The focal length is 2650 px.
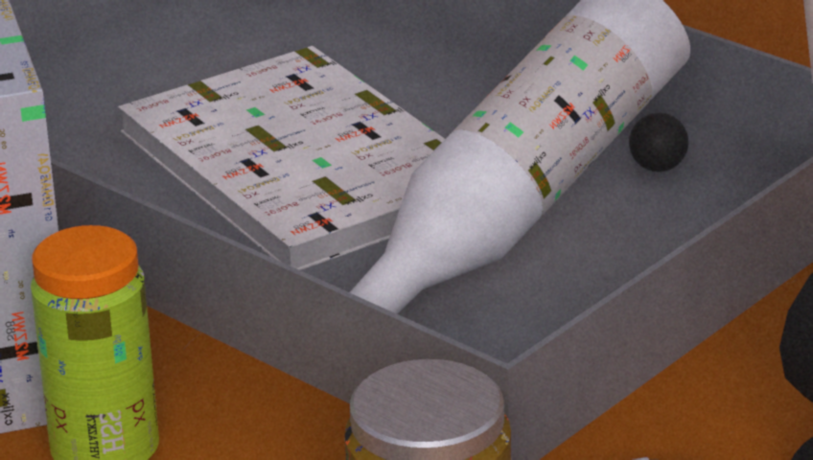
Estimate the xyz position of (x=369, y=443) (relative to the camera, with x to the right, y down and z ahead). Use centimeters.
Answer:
(-1.9, 10.9, 135.2)

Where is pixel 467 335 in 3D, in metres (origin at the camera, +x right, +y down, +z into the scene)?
(0.037, 0.064, 1.611)

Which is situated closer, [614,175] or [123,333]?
[123,333]

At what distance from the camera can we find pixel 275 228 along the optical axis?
168.8 centimetres

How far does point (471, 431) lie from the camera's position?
134.4 centimetres

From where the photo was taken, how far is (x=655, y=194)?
5.747 feet

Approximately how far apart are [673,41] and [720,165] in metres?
0.147

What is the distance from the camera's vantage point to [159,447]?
5.003 ft

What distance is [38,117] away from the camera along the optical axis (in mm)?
1447

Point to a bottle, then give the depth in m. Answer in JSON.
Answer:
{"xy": [526, 144], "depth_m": 1.609}

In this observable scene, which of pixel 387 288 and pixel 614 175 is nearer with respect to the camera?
pixel 387 288

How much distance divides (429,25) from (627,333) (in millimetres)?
497

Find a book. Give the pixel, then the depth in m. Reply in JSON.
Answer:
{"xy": [288, 152], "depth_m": 1.773}

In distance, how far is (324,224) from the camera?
1691mm

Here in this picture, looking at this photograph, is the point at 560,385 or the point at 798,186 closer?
the point at 560,385

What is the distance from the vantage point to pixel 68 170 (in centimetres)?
165.5

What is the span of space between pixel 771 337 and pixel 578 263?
142mm

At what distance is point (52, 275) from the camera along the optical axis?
4.705 feet

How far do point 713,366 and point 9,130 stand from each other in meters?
0.443
